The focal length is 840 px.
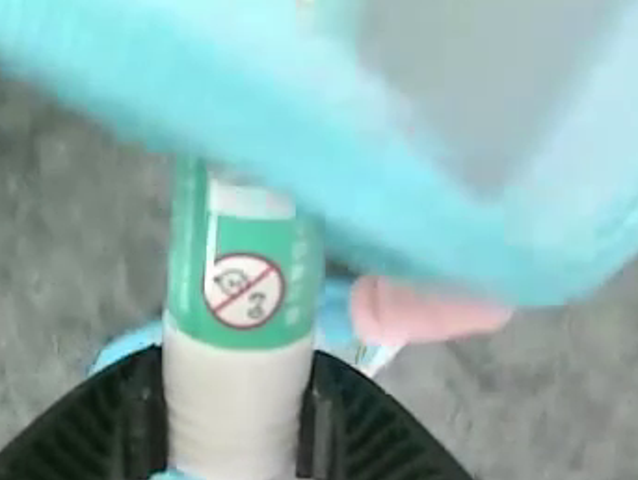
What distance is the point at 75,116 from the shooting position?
0.178 m

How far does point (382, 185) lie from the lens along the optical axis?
0.337 feet

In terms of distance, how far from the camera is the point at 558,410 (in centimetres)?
21.3

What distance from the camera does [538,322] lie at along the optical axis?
0.664 ft

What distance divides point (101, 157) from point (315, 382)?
8.5 centimetres

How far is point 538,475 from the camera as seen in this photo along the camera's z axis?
0.728ft

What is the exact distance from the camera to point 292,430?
0.404 feet

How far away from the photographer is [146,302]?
0.198 metres

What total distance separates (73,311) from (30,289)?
1.1cm

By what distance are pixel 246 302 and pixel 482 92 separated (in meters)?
0.089

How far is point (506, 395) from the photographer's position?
211mm

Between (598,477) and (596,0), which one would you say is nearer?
(596,0)

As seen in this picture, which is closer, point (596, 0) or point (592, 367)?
point (596, 0)

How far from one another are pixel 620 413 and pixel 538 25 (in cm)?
10.2

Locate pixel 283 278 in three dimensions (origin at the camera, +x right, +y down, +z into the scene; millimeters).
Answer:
(-5, 5, 108)

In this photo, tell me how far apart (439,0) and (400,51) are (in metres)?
0.012

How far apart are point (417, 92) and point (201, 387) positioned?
87 millimetres

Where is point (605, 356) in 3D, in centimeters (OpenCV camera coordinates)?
(6.9, 2.8, 20.6)

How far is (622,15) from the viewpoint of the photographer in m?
0.169

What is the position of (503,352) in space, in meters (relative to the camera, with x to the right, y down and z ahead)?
(0.045, 0.027, 0.206)
